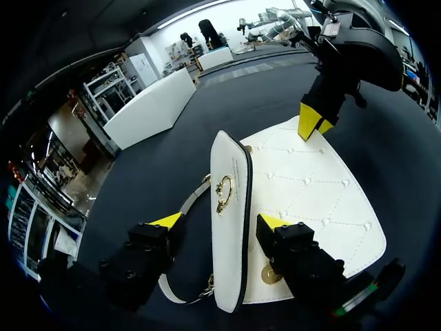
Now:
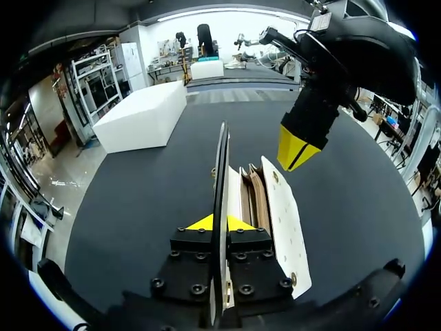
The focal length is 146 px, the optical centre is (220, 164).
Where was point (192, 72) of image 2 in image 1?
[201, 63]
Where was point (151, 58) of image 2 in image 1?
[163, 64]
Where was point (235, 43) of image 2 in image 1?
[238, 28]
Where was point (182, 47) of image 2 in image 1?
[191, 47]
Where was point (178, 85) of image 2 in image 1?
[182, 73]
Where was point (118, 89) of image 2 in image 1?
hidden
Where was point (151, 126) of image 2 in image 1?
[155, 110]
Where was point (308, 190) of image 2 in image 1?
[339, 140]
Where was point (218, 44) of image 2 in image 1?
[225, 36]
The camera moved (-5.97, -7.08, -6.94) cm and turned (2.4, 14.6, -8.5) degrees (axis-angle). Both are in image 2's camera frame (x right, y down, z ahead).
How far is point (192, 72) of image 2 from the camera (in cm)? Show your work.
Same point in image 1: (201, 63)
Lens distortion: too large to triangulate
Estimated depth ≈ 129.8 cm
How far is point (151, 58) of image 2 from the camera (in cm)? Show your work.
Same point in image 1: (163, 64)
Lens distortion: too large to triangulate
Estimated depth ≈ 405.9 cm
